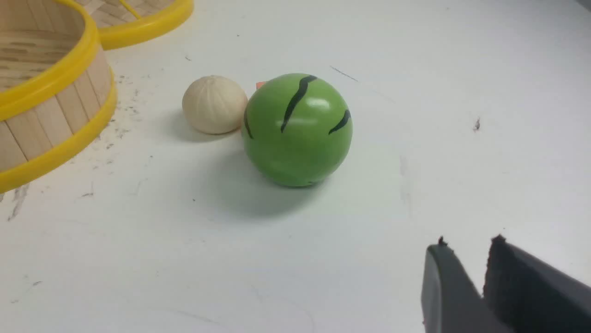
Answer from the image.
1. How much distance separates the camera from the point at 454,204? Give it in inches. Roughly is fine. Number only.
11
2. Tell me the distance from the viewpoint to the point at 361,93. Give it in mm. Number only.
392
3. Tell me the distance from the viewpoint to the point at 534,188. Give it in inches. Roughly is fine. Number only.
12
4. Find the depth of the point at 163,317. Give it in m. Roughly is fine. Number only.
0.23
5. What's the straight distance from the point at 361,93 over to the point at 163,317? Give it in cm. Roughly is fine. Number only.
26
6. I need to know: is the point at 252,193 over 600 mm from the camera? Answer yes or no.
no
